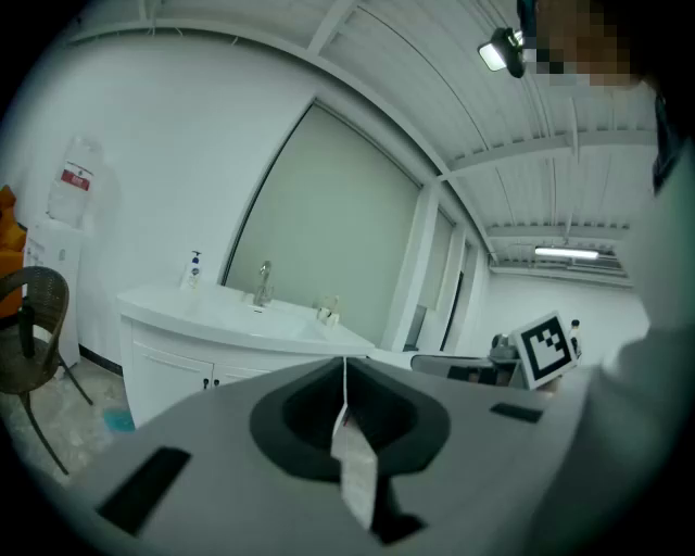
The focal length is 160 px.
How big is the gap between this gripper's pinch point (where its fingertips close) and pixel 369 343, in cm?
75.3

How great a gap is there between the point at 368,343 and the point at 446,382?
0.784 metres

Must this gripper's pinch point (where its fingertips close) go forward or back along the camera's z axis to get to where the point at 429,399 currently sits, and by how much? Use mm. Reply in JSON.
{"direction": "back", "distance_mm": 56}

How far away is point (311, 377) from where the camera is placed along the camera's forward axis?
0.249ft

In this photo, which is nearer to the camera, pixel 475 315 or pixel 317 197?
pixel 317 197

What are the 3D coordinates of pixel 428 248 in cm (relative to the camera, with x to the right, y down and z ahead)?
(94.7, -34.5, 175.4)

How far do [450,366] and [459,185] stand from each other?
2.522m

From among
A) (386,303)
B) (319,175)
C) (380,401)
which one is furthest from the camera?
(386,303)

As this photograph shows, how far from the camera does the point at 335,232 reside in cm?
130.1

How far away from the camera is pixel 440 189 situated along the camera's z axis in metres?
1.820

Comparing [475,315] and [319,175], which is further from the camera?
[475,315]

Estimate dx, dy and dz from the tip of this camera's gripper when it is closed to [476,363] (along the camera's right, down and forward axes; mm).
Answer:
(136, 41, 32)

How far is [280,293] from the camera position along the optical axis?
1120mm

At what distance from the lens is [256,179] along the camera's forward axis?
0.813 m

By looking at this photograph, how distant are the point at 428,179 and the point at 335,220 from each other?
140.6 centimetres

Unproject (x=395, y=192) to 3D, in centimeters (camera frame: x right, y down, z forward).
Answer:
(54.5, -93.8, 163.8)

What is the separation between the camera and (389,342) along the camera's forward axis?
165.0 cm

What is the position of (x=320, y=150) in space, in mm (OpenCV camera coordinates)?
(-209, -1062, 1151)

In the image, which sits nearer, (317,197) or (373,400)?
(373,400)

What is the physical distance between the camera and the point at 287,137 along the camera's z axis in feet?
3.256

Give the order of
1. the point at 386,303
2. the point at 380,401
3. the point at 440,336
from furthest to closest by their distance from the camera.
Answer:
the point at 440,336, the point at 386,303, the point at 380,401

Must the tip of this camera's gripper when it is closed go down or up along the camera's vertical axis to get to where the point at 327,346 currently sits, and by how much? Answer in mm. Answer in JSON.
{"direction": "down", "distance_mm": 222}

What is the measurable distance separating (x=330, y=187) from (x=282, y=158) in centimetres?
43.6

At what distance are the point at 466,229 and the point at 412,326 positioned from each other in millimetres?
1854

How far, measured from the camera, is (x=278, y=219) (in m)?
1.059

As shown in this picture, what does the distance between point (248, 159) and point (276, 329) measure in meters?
1.022

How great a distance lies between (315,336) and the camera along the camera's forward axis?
0.833 meters
